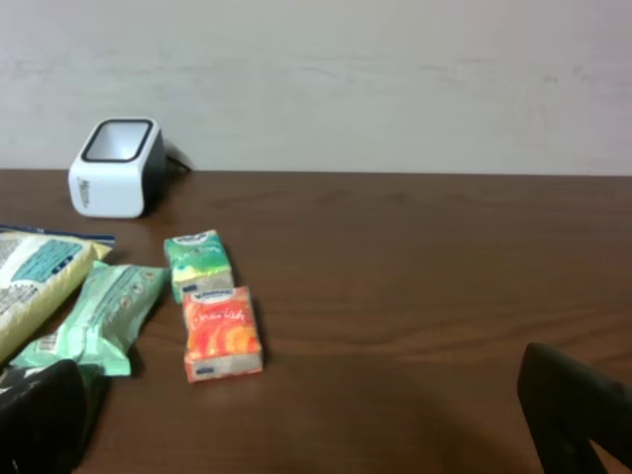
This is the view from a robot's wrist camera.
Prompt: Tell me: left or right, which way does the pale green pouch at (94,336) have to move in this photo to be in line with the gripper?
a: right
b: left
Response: a

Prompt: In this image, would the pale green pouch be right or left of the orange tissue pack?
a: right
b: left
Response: b

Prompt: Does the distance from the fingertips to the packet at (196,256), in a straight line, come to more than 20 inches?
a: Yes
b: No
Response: b

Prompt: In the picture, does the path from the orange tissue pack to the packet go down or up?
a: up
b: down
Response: a

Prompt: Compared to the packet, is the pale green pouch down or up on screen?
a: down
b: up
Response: a

